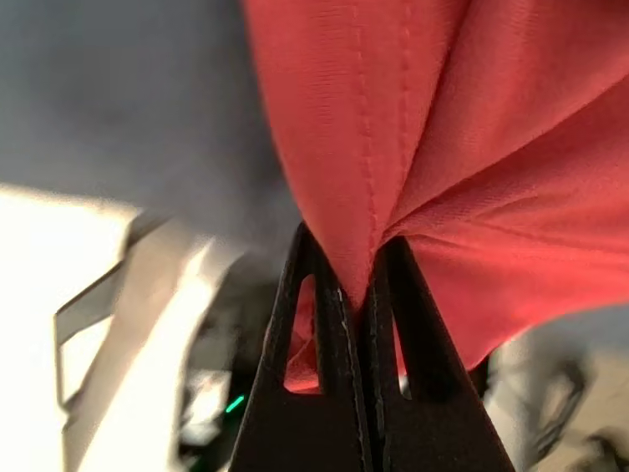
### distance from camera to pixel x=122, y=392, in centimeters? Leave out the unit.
55.1

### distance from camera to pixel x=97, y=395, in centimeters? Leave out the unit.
56.6

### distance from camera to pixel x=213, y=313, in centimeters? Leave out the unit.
53.2

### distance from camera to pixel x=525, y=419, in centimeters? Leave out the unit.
58.9

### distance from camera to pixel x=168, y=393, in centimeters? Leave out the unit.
56.5

